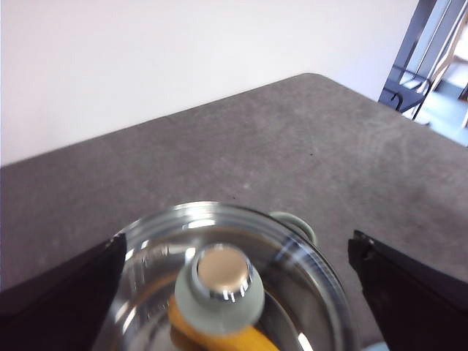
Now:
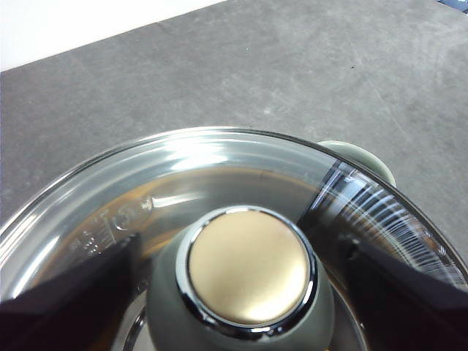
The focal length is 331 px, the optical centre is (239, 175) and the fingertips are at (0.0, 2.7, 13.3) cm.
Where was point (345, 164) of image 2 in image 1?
[286, 228]
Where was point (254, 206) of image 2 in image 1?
[226, 244]
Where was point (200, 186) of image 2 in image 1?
[198, 240]
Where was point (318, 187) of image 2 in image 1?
[270, 242]
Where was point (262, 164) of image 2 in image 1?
[237, 226]
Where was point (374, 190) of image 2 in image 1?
[302, 245]
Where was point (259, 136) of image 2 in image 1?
[236, 209]
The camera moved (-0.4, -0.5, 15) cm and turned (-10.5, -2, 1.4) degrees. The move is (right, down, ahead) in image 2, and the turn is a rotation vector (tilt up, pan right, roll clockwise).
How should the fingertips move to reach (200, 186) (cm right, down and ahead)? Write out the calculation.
In image 1: (198, 240)
Lens distortion: small, but the parallax is too slight for a reliable depth
Estimated depth ≈ 20.6 cm
Right of the camera = (x - centre x) · depth / focal length = (200 - 239) · 20.6 / 331 = -2.4 cm
Down from the camera = (y - centre y) · depth / focal length = (186 - 175) · 20.6 / 331 = 0.7 cm
From the fingertips = (right, down, depth) - fingertips = (-2.4, 0.7, 20.6) - (0.0, 2.7, 13.3) = (-2.4, -2.0, 7.3) cm
Between the fingers? no
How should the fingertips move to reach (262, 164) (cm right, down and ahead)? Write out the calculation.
In image 1: (237, 226)
Lens distortion: small
With the camera's turn undone = (237, 226) rotated by (10.5, 2, -1.4) degrees = (249, 165)
Shift in x = 249 - 262 = -13 px
Pixels from centre = 249 - 239 = 10 px
Depth = (focal length · move right - pixels from centre · move ahead) / shift = (331 · (-0.4) - 10 · 15) / (-13) = (-132.4 - 150) / (-13) = -282.4 / (-13) = 21.7 cm
Right of the camera = (x - centre x) · depth / focal length = (262 - 239) · 21.7 / 331 = 1.5 cm
Down from the camera = (y - centre y) · depth / focal length = (164 - 175) · 21.7 / 331 = -0.7 cm
From the fingertips = (right, down, depth) - fingertips = (1.5, -0.7, 21.7) - (0.0, 2.7, 13.3) = (1.5, -3.4, 8.4) cm
Between the fingers? no
